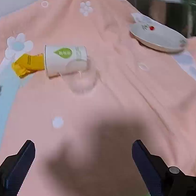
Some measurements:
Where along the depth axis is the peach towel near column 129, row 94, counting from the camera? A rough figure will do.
24 cm
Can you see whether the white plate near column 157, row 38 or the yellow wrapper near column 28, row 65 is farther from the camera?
the white plate
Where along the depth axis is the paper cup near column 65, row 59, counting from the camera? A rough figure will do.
26 cm
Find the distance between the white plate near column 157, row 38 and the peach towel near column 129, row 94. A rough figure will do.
27 cm
